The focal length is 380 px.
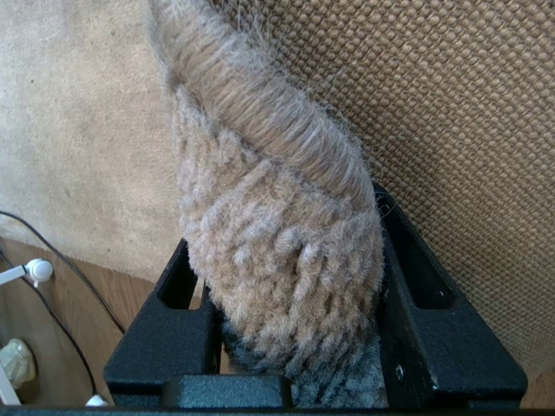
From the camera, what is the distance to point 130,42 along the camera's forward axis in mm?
424

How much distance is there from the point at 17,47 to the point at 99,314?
0.526m

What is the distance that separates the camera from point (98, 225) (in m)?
0.637

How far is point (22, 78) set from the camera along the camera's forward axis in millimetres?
569

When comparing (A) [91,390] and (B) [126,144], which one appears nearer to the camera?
(B) [126,144]

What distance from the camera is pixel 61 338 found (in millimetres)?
951

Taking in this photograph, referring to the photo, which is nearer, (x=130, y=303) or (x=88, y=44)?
(x=88, y=44)

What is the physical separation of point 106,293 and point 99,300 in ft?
0.163

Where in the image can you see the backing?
(467, 145)

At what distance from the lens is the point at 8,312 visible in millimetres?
1103

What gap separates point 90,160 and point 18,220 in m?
0.385

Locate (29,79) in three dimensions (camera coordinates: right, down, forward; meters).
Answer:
(-0.386, -0.200, 0.559)

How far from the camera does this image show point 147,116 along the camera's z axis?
463 millimetres

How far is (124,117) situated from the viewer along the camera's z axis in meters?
0.487

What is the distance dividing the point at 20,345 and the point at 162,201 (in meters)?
1.000

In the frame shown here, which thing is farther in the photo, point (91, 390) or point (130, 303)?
point (91, 390)

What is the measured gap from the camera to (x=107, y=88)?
0.479 metres

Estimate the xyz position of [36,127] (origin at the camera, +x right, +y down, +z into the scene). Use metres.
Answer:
(-0.407, -0.136, 0.607)
